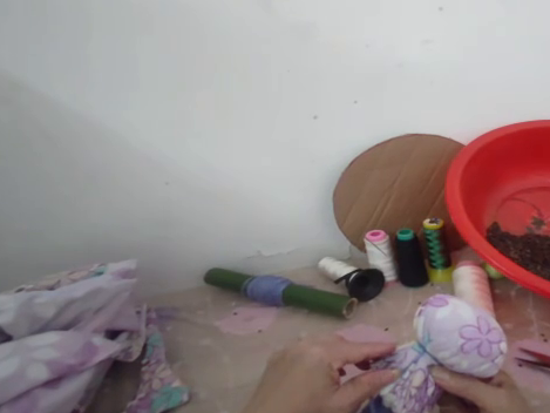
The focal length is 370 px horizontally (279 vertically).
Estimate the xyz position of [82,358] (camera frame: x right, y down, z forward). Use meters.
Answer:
(-0.176, 0.194, 0.463)

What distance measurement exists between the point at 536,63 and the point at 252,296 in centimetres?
65.8

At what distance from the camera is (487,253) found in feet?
1.274

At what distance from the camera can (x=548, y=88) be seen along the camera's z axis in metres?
0.483

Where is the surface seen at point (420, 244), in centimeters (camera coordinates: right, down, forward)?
(21.9, 8.1, 54.0)

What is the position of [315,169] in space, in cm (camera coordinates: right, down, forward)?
(6.7, -8.1, 61.6)

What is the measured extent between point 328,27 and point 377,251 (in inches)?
17.13

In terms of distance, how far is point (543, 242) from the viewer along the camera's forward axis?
0.484 m

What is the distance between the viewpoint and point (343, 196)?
56.1 centimetres

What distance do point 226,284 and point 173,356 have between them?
0.473 ft

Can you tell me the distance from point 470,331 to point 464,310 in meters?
0.022

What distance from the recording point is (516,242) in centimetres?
49.8

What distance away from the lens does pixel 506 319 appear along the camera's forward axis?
43.5 cm

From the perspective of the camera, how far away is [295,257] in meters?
0.692

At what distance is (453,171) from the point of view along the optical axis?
46.9 cm

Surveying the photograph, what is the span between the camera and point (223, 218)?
2.207 ft

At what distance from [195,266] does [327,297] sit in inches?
10.04

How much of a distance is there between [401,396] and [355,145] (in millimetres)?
443
